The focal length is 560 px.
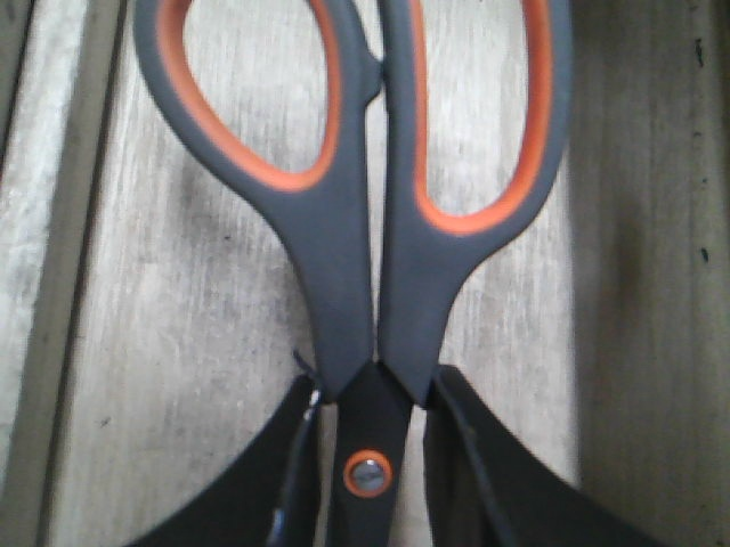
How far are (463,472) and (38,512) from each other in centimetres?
10.5

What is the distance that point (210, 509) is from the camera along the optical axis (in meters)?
0.070

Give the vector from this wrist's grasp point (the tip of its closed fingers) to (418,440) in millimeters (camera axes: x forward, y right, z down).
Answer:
(43, 13, 20)

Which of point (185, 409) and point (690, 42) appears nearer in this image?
point (185, 409)

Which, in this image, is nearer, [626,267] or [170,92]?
[170,92]

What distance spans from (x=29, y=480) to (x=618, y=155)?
202 millimetres

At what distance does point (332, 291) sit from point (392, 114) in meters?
0.034

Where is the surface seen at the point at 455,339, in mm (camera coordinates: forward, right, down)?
(173, 27, 24)

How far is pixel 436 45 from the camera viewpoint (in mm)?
190

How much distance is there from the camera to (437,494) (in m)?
0.098

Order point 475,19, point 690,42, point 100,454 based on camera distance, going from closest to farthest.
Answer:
1. point 100,454
2. point 475,19
3. point 690,42

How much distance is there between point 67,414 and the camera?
0.135 meters

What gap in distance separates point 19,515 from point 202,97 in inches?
3.58

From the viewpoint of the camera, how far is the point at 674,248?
0.205 m

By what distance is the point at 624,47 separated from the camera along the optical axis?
213 millimetres

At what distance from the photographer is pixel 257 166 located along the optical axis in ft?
0.324

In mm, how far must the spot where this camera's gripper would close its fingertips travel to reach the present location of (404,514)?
56

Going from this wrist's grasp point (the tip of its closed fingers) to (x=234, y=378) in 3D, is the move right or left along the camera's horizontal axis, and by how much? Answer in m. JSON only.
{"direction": "left", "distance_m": 0.037}

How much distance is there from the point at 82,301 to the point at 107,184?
3.1 centimetres

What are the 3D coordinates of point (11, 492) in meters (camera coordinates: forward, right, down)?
(0.105, -0.067, 0.043)

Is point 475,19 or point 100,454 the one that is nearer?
point 100,454

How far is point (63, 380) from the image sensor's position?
0.136 m

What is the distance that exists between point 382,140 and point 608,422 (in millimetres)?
118

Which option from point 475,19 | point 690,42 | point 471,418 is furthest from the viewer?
point 690,42

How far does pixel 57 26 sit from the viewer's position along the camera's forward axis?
0.114m

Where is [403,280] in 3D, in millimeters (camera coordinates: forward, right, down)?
(104, 6, 4)

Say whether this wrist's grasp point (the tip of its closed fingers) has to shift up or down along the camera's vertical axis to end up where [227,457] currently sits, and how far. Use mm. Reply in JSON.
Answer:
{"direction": "down", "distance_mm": 19}
